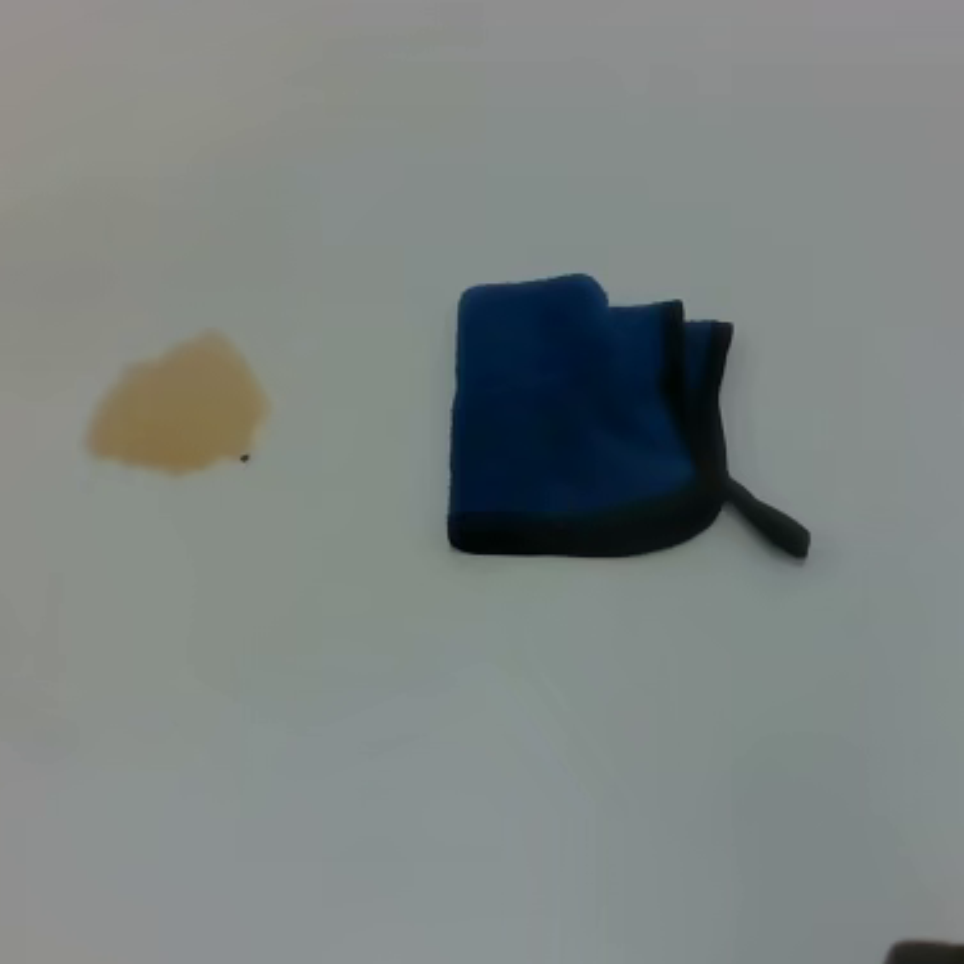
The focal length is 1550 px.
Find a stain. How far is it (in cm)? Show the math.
Location: (182, 410)
Endpoints: (96, 457), (256, 382)
Apparent size = √((256 − 96)² + (457 − 382)²) = 177 px
True size ≈ 6.9 cm
Depth = focal length × true size / apparent size = 1550 × 6.9 / 177 = 60.4 cm
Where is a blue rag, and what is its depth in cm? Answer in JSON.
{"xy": [584, 410], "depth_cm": 59.2}
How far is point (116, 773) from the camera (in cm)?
52.9
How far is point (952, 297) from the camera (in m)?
0.633
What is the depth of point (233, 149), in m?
0.694
